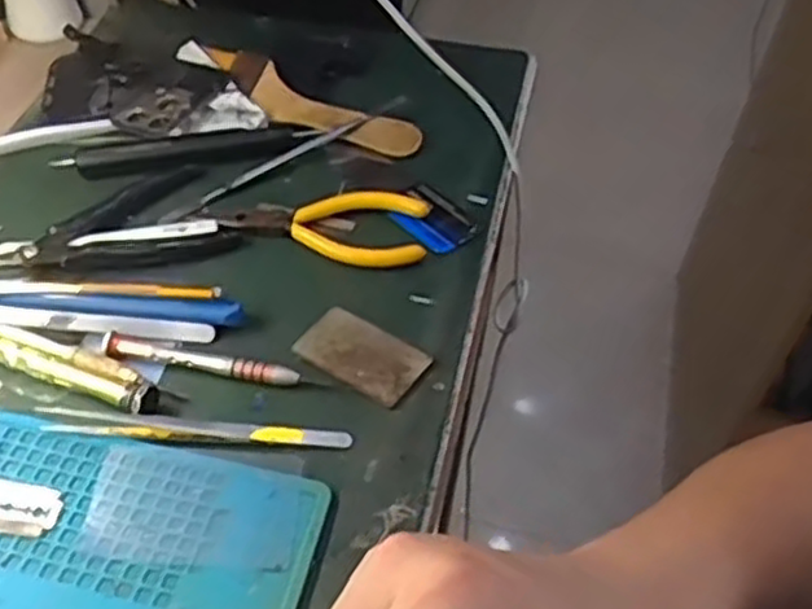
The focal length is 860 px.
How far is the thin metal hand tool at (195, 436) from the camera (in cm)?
38.1
